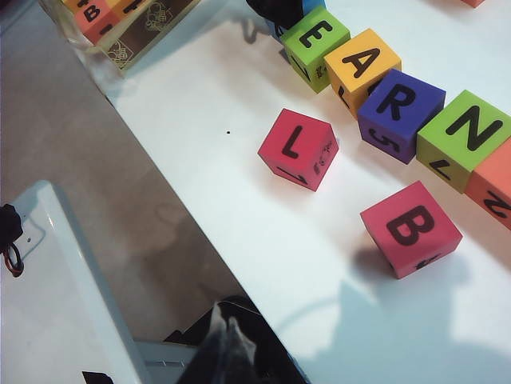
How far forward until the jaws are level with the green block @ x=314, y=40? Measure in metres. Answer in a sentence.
Looking down the gripper's axis, the fingertips are behind the green block @ x=314, y=40 by 0.32 m.
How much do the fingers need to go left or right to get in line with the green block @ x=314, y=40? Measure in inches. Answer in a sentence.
To line the gripper up with the green block @ x=314, y=40, it needs to move 2 in right.
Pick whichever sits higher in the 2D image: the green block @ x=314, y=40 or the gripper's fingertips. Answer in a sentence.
In the 2D image, the green block @ x=314, y=40 appears higher than the gripper's fingertips.
